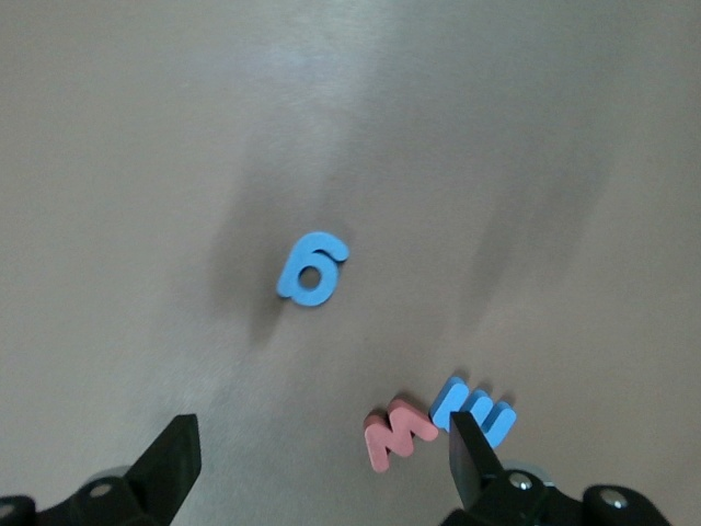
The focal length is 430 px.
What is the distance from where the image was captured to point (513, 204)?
0.19 meters

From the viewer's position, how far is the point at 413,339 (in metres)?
0.20

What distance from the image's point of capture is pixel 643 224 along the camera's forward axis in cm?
19.8

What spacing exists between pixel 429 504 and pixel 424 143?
6.98 inches

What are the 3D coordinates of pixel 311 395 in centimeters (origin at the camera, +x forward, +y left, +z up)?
(20.0, 2.0, -6.2)

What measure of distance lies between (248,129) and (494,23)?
0.12 m

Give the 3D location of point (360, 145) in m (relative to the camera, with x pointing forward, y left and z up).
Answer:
(0.184, -0.003, 0.052)

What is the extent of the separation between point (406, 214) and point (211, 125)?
0.302 ft

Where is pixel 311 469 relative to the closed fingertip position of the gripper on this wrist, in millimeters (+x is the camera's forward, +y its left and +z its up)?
(43, 10, -40)

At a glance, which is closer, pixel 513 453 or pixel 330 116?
pixel 330 116

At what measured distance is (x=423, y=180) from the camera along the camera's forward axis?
0.19 m

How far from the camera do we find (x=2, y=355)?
18.9 centimetres

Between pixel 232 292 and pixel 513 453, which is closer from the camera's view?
pixel 232 292

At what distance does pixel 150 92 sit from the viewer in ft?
0.58

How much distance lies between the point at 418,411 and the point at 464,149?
0.404ft

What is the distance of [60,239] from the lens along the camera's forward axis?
182 mm

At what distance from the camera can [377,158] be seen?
0.608 ft

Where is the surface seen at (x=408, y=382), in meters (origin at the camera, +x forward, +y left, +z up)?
(0.202, -0.026, -0.056)

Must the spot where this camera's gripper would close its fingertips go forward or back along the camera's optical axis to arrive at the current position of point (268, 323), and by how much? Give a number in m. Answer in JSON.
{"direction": "forward", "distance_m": 0.030}

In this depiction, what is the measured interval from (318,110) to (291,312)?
9.0 centimetres

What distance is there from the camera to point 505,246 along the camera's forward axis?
0.640 feet

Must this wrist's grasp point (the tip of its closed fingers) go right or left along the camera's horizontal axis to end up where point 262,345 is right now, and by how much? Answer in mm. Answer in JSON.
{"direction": "left", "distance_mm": 31}

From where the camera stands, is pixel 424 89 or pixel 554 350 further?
pixel 554 350

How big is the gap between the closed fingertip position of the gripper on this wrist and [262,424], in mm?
52

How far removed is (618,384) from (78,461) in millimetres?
265
